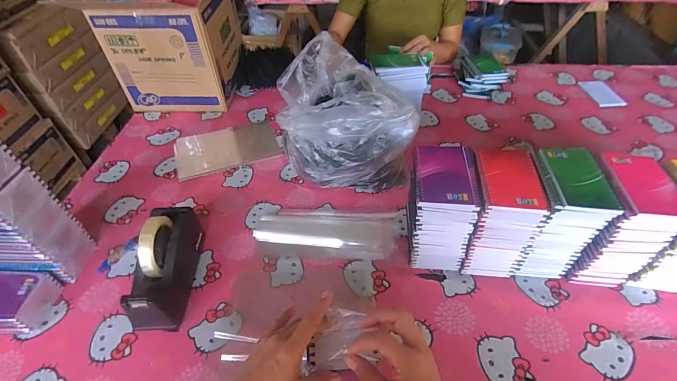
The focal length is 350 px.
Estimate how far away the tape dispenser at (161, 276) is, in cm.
61.6
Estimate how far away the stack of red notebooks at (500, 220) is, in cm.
60.6
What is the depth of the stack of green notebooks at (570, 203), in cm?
60.9
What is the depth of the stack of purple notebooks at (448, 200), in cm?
61.7
